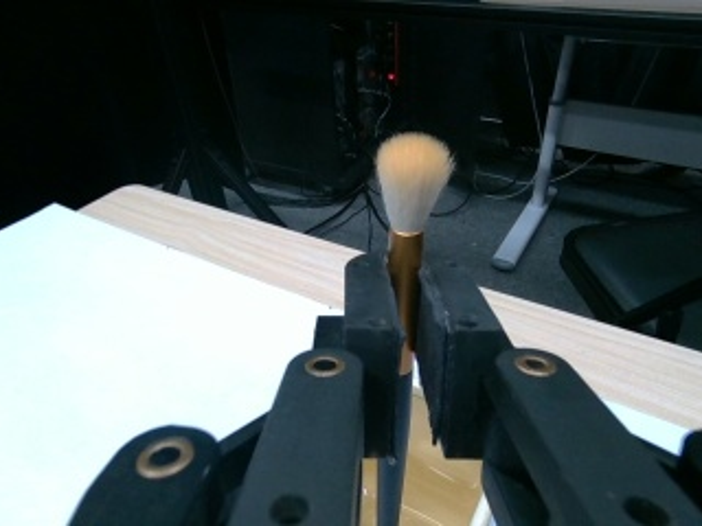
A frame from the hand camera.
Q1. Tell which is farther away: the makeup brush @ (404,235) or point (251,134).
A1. point (251,134)

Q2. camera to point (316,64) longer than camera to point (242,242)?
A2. yes

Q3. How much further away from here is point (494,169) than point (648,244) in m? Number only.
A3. 1.11

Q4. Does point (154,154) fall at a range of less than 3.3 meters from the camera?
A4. yes

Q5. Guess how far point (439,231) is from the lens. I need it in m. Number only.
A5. 1.57

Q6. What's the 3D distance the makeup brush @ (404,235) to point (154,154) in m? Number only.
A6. 1.68

